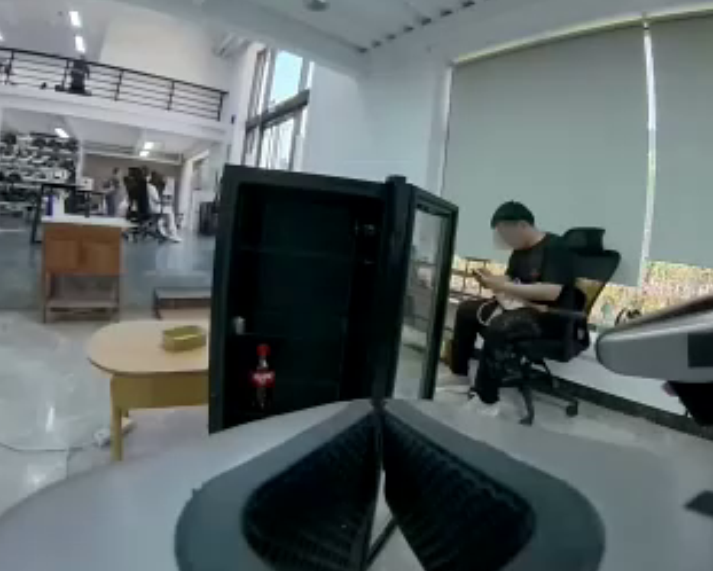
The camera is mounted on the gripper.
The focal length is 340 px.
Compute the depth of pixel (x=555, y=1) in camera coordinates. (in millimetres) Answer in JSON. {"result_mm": 1690}
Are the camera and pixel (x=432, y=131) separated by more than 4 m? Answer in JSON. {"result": false}
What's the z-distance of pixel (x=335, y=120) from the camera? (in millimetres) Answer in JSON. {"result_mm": 3719}
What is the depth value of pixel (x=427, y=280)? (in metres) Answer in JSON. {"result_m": 0.910}
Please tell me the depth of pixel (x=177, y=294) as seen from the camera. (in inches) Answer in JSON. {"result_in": 109.5}
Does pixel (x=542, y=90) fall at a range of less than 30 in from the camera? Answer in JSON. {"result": false}
